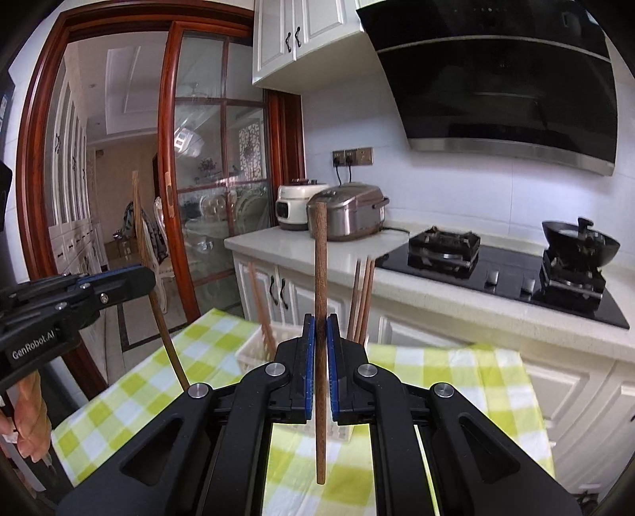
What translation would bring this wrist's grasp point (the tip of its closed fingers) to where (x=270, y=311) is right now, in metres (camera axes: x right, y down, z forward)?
(-0.214, 0.178, 0.916)

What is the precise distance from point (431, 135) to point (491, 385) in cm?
86.6

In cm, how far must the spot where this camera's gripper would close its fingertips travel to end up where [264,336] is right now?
21.6

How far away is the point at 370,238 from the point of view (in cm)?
97.4

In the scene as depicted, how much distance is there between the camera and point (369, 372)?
77 mm

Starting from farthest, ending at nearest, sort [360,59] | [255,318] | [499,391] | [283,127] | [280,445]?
1. [283,127]
2. [255,318]
3. [360,59]
4. [499,391]
5. [280,445]

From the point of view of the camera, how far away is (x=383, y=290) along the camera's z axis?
57.7 cm

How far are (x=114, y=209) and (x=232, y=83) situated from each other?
443.4cm

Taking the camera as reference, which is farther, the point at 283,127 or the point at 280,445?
the point at 283,127

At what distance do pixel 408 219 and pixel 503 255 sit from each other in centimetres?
50.5

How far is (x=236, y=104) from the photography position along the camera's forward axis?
115.1 cm

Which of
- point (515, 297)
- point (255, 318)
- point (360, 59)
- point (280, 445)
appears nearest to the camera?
point (280, 445)

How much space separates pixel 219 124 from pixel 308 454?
1442 millimetres

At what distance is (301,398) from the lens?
6.8cm

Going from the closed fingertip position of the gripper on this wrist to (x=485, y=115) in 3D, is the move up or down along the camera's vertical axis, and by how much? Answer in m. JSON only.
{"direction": "up", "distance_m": 0.540}

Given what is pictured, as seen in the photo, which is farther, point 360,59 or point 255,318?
point 255,318

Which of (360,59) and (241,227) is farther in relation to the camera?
(241,227)

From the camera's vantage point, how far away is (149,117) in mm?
3173

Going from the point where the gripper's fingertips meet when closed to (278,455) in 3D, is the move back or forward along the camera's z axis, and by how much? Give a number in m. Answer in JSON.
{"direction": "forward", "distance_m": 0.129}

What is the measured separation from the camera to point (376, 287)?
1.934 ft

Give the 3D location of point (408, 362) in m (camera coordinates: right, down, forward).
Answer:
(0.173, 0.195, 0.427)

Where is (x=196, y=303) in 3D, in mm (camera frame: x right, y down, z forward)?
(-662, 223, 1191)

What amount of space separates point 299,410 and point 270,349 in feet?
0.892

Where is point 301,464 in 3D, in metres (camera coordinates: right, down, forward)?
(-0.024, 0.271, 0.245)

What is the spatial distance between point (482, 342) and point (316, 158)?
128.7 centimetres

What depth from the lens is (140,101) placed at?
108.74 inches

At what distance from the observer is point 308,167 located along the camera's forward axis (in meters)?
1.432
